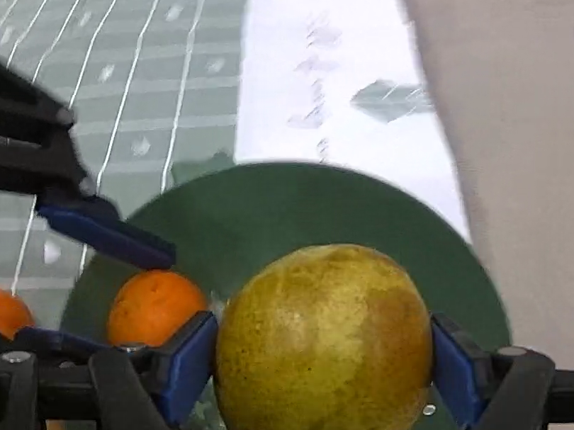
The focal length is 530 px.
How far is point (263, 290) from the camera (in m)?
0.13
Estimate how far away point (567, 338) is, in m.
0.29
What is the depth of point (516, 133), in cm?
39.4
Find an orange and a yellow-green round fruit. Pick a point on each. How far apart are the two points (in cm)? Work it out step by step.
Orange: pixel (155, 304), depth: about 18.7 cm
Yellow-green round fruit: pixel (324, 346), depth: about 11.3 cm
Difference in the image plane: about 6.2 cm
Depth difference = 18.7 - 11.3 = 7.4 cm
Straight-line distance = sqrt(difference in the image plane^2 + depth difference^2) = sqrt(6.2^2 + 7.4^2) = 9.7 cm
